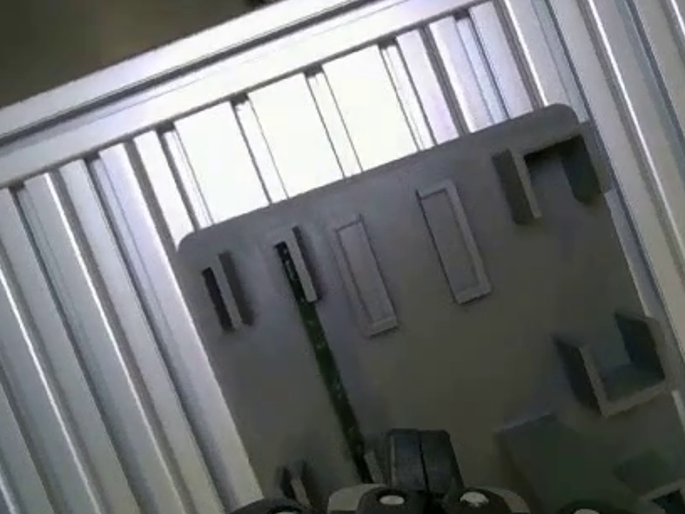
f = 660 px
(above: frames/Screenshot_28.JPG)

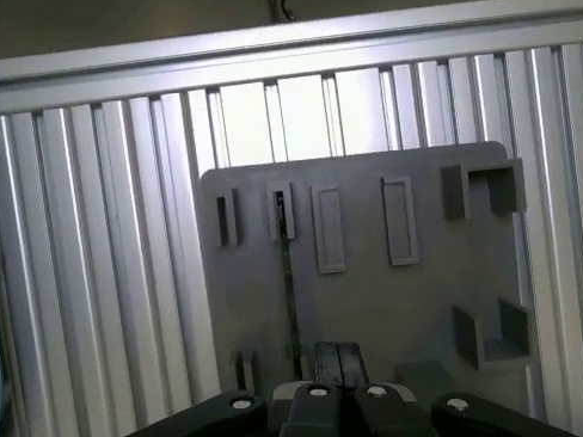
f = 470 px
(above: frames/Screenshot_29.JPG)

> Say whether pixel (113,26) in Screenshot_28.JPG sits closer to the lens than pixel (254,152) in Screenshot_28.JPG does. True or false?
False
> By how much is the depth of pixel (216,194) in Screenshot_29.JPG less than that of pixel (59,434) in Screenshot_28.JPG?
4.4 cm
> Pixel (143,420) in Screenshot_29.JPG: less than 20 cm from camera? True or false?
False
